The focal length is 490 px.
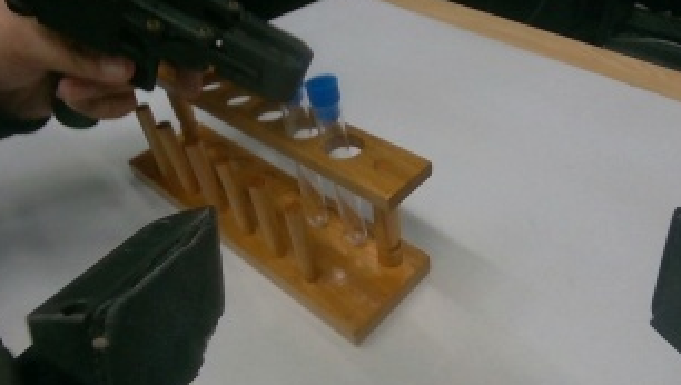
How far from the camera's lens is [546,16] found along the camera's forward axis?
59.24 inches

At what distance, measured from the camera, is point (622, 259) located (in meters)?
0.283

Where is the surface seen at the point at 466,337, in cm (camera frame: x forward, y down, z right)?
(25.8, 7.9, 6.9)

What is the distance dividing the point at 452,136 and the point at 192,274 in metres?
0.345

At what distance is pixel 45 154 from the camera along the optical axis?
433mm

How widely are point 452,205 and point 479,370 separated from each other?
4.91 inches

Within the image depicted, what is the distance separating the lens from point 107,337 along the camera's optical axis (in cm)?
6.1

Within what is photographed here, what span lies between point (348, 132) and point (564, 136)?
8.49 inches

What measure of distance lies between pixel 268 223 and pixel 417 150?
159 millimetres

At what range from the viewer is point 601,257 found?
0.287m

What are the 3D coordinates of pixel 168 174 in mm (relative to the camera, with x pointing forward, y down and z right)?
(363, -13, -123)

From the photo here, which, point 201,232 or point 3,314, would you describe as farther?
point 3,314

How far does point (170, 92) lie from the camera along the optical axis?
35.3 cm

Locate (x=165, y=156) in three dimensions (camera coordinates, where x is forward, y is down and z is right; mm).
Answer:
(349, -25, -120)

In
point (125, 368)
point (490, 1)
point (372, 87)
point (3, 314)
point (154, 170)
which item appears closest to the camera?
point (125, 368)

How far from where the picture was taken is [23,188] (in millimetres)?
400

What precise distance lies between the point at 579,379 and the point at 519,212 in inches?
4.82

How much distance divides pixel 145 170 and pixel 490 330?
274mm

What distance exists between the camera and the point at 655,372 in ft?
0.749

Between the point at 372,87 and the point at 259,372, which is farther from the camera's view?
the point at 372,87

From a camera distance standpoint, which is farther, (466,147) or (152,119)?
(466,147)

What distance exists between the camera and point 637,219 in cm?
30.6

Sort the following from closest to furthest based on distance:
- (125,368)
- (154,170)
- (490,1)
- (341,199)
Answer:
(125,368), (341,199), (154,170), (490,1)
